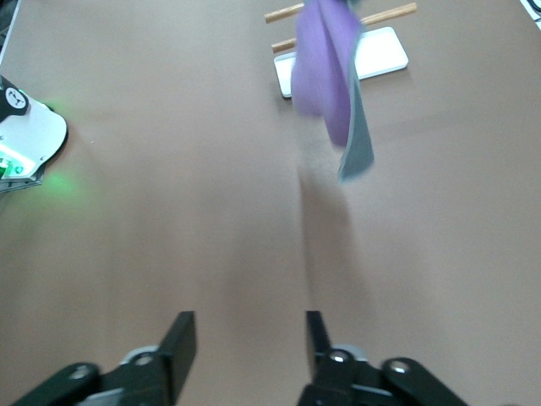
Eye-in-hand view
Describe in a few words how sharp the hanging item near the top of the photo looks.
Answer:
Slightly blurred
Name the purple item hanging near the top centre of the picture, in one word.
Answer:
Cloth
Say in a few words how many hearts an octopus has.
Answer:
Three hearts
The towel near (325,76): lateral and vertical shift needed to align the TCP?
Answer:
Right: 63 millimeters, then up: 163 millimeters.
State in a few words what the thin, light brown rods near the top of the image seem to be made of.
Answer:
Wood
How far forward, along the gripper's axis, is the towel near (325,76) from the tips of the jaws?
Answer:
~165 millimeters.
